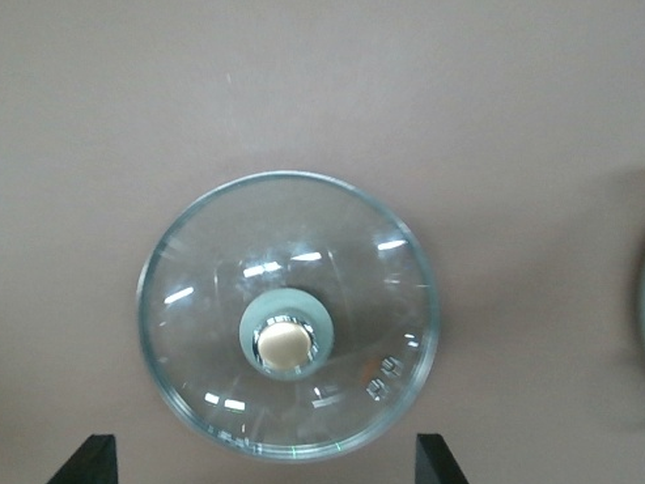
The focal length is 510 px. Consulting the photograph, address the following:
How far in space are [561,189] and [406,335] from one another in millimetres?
167

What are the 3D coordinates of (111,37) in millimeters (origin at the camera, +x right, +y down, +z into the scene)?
(-159, -154, 377)

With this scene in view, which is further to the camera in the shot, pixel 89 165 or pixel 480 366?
pixel 480 366

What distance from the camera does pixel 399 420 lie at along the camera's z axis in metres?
0.426

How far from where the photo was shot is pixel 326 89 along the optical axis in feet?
1.270

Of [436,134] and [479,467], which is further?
[479,467]

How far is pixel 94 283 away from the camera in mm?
402

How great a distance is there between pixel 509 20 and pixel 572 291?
215 millimetres

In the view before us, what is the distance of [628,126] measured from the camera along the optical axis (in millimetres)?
398

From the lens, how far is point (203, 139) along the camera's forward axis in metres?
0.389

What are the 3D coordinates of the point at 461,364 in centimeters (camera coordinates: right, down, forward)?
(11.4, 10.1, 42.0)

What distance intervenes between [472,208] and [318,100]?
14.6cm

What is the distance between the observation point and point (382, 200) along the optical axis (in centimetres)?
40.0

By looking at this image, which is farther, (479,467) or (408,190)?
(479,467)

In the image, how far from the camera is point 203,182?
39.3cm

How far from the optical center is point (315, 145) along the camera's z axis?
1.287 feet

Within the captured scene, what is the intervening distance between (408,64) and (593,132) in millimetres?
151

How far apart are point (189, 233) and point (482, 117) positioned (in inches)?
9.60

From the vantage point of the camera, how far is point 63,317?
405 mm

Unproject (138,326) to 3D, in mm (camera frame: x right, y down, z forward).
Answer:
(-150, 69, 404)

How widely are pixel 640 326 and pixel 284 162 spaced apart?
31.7 centimetres
